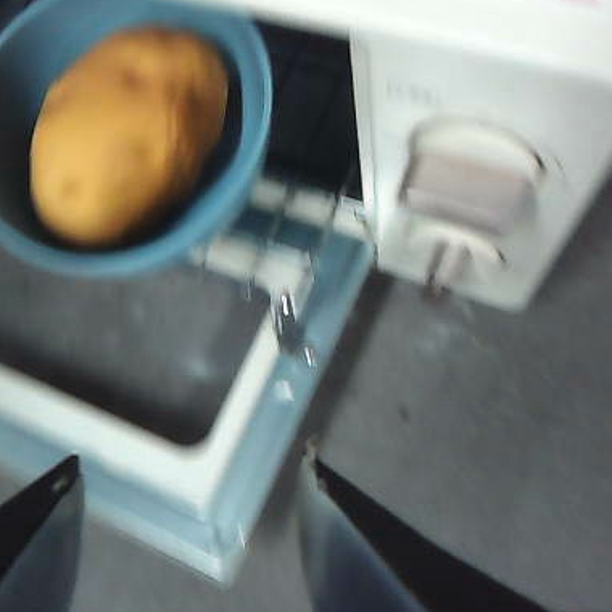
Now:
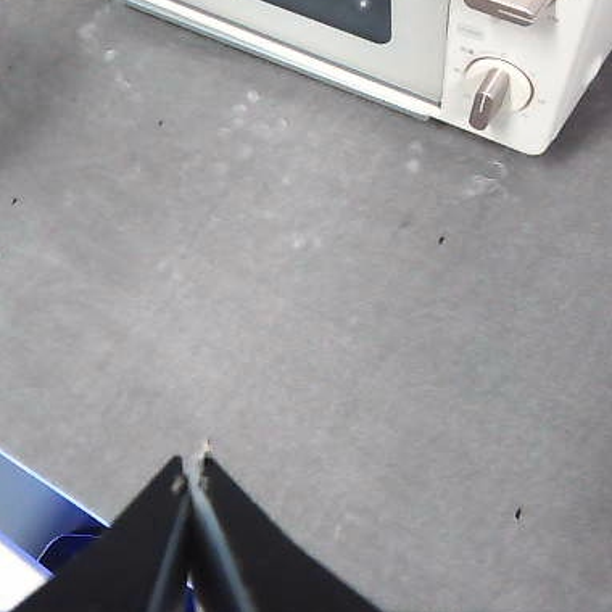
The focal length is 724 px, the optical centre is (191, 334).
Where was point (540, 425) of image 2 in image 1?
out of view
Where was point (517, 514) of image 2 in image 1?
out of view
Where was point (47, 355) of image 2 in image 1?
out of view
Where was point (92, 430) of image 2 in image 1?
out of view
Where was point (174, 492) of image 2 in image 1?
on the gripper
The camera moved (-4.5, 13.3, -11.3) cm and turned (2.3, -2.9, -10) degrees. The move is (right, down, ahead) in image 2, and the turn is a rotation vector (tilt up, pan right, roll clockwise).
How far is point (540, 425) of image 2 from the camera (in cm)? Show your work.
Same point in image 1: out of view, so can't triangulate
Estimated depth: about 40.2 cm
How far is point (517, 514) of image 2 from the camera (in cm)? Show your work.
Same point in image 1: out of view, so can't triangulate
Estimated depth: about 39.2 cm
